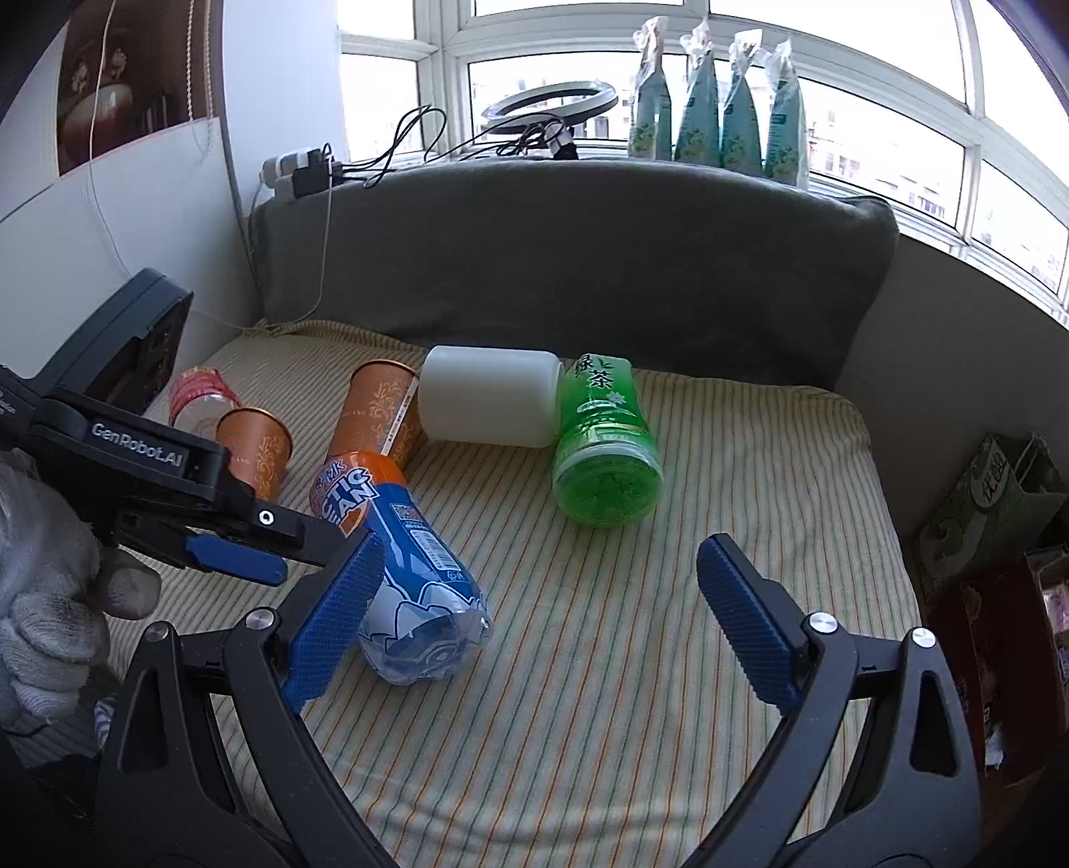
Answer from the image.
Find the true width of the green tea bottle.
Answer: ~0.058 m.
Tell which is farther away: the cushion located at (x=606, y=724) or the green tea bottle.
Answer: The green tea bottle.
